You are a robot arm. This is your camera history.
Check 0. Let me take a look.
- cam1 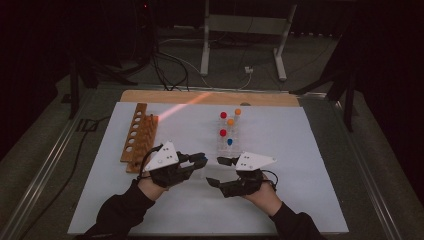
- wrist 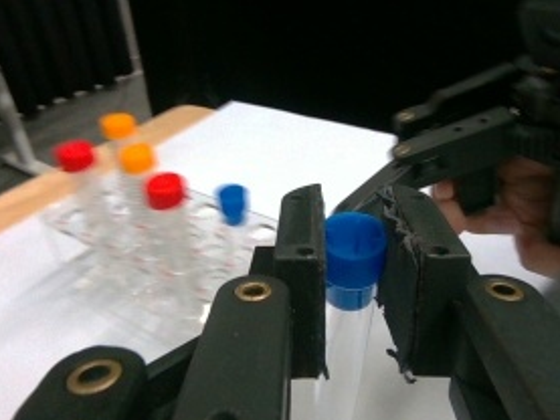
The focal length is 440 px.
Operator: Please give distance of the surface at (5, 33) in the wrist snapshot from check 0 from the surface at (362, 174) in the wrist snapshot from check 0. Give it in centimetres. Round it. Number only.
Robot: 211
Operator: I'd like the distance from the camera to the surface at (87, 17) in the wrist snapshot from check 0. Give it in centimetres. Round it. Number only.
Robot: 226
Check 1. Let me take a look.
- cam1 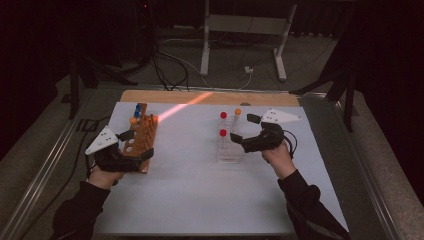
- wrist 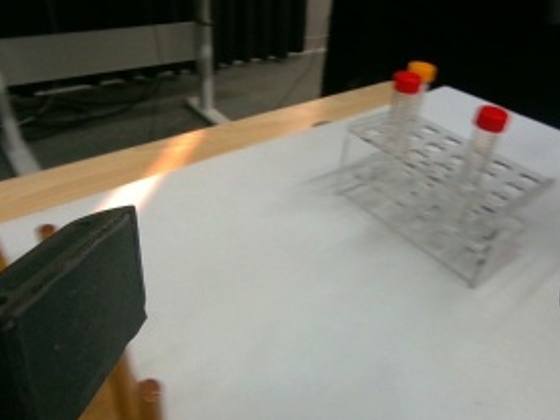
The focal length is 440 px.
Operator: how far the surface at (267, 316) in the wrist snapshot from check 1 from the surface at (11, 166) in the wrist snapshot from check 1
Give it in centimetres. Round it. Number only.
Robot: 158
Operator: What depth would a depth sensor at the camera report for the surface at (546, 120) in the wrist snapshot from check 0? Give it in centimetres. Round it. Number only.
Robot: 16
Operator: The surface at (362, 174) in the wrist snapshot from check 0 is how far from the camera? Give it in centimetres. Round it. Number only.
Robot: 47
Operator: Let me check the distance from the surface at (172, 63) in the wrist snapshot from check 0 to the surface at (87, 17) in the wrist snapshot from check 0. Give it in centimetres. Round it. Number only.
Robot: 109
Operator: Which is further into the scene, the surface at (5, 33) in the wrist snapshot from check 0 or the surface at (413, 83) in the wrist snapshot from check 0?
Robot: surface at (5, 33) in the wrist snapshot from check 0
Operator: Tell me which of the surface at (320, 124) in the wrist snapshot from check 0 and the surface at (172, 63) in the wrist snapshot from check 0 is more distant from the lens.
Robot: surface at (172, 63) in the wrist snapshot from check 0
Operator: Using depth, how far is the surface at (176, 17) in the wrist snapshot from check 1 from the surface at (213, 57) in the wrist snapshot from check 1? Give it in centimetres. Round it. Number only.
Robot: 30
